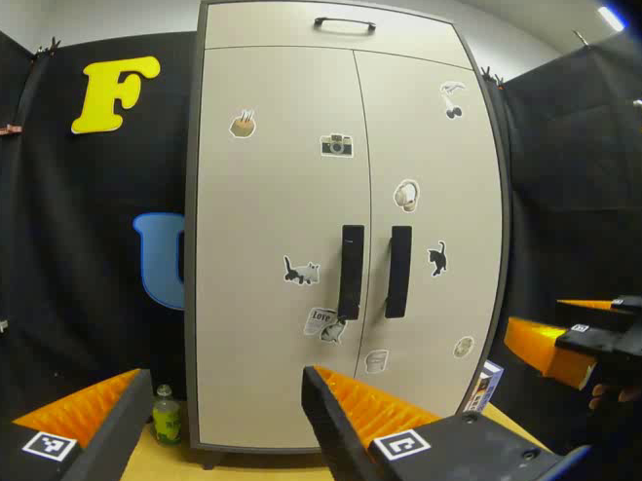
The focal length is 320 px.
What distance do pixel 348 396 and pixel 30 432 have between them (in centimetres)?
12.4

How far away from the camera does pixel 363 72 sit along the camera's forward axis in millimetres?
455

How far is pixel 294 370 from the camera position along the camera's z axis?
454mm

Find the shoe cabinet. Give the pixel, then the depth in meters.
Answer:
(345,232), 0.414 meters

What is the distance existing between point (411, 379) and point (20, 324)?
1.064 meters

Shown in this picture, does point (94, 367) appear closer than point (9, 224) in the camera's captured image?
No

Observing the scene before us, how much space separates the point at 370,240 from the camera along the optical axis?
0.458 metres

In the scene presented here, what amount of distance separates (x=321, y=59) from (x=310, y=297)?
431 millimetres

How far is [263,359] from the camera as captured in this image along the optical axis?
0.445 metres

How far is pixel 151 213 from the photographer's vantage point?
0.753 metres

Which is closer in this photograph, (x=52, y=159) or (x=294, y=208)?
(x=294, y=208)

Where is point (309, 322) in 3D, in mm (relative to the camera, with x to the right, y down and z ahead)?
(-12, 138, 452)

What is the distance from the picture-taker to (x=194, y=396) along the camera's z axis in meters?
0.428

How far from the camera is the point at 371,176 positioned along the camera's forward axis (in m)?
0.457

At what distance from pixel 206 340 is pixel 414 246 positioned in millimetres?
354

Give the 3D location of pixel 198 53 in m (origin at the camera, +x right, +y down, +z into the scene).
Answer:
(-0.181, -0.362, 0.407)

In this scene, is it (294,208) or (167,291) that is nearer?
(294,208)

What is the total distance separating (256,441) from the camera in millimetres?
458
